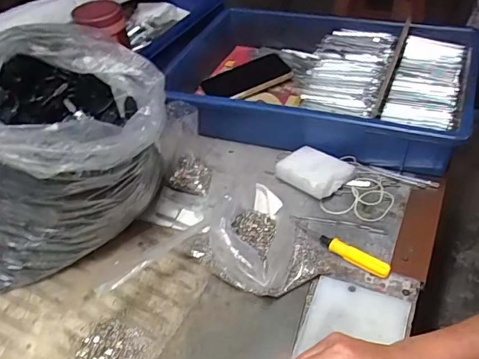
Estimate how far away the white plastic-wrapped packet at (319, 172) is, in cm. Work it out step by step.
Edge pixels: (285, 157), (342, 185)
True size parallel to the image plane ≈ 8.2 cm
Apparent size = √((342 − 285)² + (185 − 157)²) = 64 px
Focal length ≈ 440 px
Distance = focal length × true size ÷ apparent size = 440 × 8.2 ÷ 64 = 56.4 cm
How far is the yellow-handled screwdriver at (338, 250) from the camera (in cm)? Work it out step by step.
Edge pixels: (298, 226), (390, 272)
True size parallel to the image plane ≈ 11.4 cm
Apparent size = √((390 − 298)² + (272 − 226)²) = 103 px
Distance = focal length × true size ÷ apparent size = 440 × 11.4 ÷ 103 = 48.7 cm
